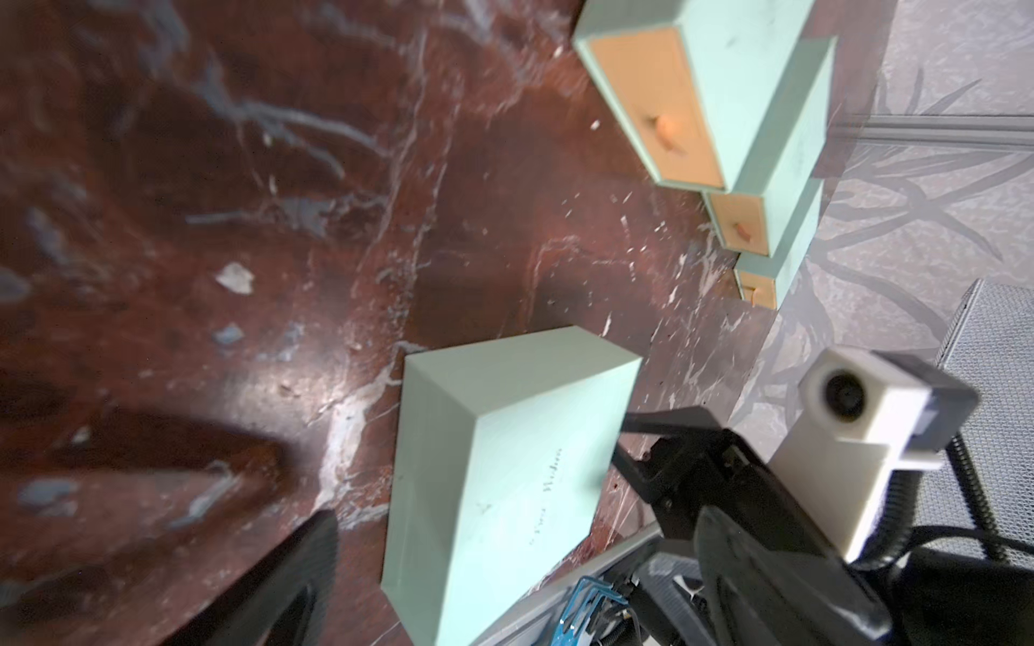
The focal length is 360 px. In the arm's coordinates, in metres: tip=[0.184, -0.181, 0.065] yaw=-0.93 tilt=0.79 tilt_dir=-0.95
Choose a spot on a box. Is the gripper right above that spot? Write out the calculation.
Box: pixel (491, 475)
Going straight down, the gripper lands at: (485, 496)
Offset right in the picture ≈ 0.004 m
Offset up in the picture ≈ 0.005 m
Picture right, in the arm's axes = (cos(yaw), sin(yaw)) = (cos(-0.93), sin(-0.93)) = (0.598, -0.802)
Picture up, in the arm's axes = (-sin(yaw), cos(yaw)) = (0.802, 0.598)
Move = offset right × picture right + offset up × picture up = 0.004 × (0.598, -0.802) + 0.005 × (0.802, 0.598) = (0.006, 0.000) m
Target = tip + move = (0.184, -0.181) + (0.006, 0.000) = (0.190, -0.181) m
Distance to move = √(0.006² + 0.000²) = 0.006 m
Lined up (within 0.02 m)? 0.006 < 0.02, so yes
